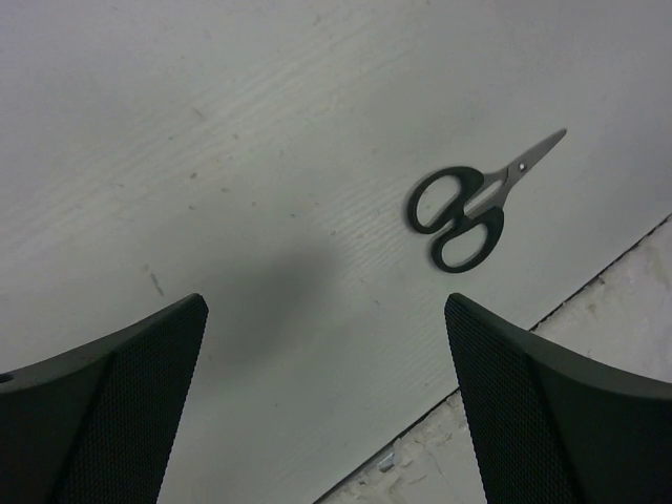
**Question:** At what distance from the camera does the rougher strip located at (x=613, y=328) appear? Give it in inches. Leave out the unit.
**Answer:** 10.6

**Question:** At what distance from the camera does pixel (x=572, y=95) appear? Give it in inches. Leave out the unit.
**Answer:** 9.7

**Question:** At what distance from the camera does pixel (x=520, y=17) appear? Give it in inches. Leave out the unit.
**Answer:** 9.1

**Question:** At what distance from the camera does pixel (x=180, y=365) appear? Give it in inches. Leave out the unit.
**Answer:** 5.1

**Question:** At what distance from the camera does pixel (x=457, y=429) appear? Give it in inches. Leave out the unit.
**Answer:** 9.7

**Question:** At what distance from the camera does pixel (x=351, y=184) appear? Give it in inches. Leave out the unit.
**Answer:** 8.6

